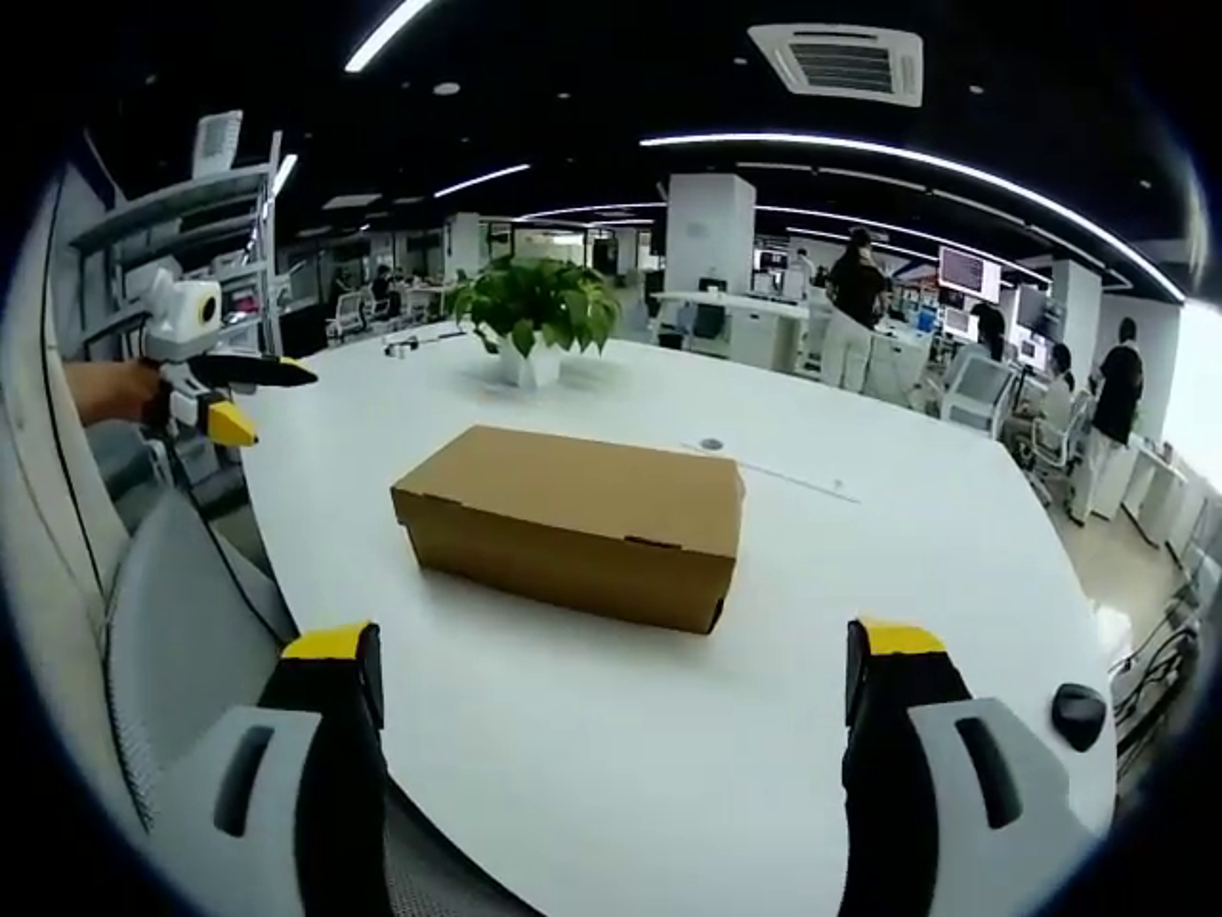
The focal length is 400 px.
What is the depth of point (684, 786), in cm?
18.9
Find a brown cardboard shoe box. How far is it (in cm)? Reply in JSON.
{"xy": [608, 530], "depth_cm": 28.7}
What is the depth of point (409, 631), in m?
0.291
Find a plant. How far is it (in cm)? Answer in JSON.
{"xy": [562, 300], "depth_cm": 77.1}
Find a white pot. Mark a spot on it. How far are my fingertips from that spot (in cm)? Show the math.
Where the fingertips would meet: pixel (646, 616), depth ≈ 12.8 cm
White pot: pixel (537, 371), depth ≈ 86.5 cm
Forward = object depth - fingertip depth = 86.5 - 12.8 = 73.7 cm
Right of the fingertips ≈ -17.7 cm
Down from the fingertips ≈ -23.2 cm
Total distance = sqrt(forward^2 + right^2 + down^2) = sqrt(73.7^2 + (-17.7)^2 + (-23.2)^2) = 79.3 cm
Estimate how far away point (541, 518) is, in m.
0.298
